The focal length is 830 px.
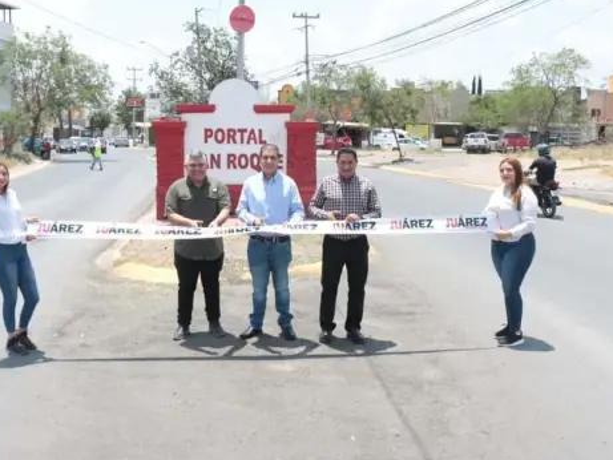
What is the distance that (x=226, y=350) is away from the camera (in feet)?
22.8

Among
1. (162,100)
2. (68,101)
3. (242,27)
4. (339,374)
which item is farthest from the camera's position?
(68,101)

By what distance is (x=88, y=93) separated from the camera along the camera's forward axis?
54.8 meters

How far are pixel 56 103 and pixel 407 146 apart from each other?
30382 millimetres

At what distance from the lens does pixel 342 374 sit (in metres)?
6.31

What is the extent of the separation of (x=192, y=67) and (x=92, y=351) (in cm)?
1548

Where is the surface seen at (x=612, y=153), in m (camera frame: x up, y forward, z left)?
(3.85, 42.32, -15.39)

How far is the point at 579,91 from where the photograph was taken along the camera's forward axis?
239ft

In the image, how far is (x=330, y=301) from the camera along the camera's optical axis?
7181 mm

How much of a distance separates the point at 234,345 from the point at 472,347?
202 centimetres

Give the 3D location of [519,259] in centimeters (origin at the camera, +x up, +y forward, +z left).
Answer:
(-25, 711, -180)

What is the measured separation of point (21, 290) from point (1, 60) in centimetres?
5090

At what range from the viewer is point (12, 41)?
53139mm

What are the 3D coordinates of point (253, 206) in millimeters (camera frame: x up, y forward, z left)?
(199, 7132, 456)

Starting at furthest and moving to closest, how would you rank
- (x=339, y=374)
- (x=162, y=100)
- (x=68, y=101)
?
(x=68, y=101), (x=162, y=100), (x=339, y=374)

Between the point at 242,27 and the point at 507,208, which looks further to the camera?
the point at 242,27

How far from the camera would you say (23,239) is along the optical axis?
6.64 metres

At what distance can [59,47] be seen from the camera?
53842 millimetres

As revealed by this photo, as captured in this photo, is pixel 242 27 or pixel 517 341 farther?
pixel 242 27

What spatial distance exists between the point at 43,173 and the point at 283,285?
3244cm

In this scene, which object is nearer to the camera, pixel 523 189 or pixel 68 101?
pixel 523 189

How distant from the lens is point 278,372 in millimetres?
6331

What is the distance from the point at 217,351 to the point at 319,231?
4.29 ft
